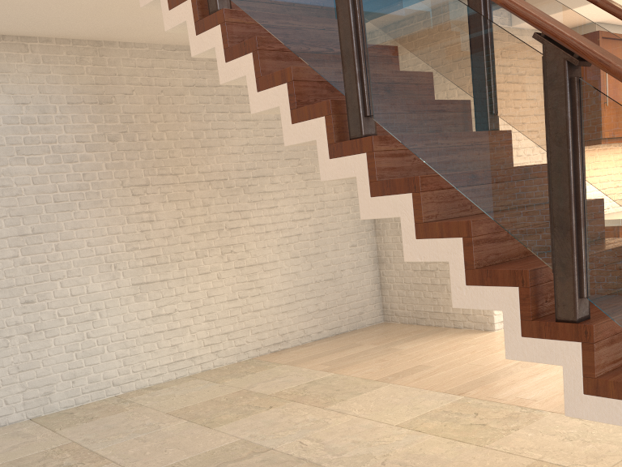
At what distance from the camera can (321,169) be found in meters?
3.39

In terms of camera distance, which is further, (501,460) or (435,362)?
(435,362)

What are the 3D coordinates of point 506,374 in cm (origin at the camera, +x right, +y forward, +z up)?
(148, 517, -105)

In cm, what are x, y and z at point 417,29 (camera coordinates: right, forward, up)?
(42, 292, 79)

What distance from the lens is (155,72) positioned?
636 cm

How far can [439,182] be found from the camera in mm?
2996

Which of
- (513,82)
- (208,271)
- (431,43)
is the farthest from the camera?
(208,271)

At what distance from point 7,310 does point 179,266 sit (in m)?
1.49

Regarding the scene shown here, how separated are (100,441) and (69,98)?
2.74m

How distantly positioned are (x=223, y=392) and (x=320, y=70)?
10.2ft

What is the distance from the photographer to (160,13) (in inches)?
215

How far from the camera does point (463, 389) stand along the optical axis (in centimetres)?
490

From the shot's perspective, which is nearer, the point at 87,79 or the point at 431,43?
the point at 431,43

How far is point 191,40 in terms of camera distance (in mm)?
4139

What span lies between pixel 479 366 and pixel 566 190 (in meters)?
3.35

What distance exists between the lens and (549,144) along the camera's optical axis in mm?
2450

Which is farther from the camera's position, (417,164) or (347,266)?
(347,266)

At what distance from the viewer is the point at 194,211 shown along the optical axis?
6528 mm

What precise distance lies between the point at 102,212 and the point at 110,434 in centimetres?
196

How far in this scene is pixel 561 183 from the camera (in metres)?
2.42

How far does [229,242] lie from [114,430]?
2.31 metres

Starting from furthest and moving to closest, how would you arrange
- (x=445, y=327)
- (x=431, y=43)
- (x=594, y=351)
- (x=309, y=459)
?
(x=445, y=327) → (x=309, y=459) → (x=431, y=43) → (x=594, y=351)

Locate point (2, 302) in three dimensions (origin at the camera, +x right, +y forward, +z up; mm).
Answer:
(-2337, 5475, -529)
